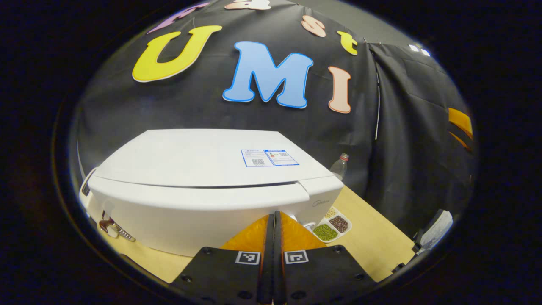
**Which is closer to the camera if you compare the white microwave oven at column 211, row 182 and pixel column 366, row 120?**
the white microwave oven at column 211, row 182

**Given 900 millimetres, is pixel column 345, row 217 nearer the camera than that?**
yes

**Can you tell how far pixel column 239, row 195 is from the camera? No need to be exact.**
136 millimetres

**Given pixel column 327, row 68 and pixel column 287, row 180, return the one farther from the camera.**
pixel column 327, row 68

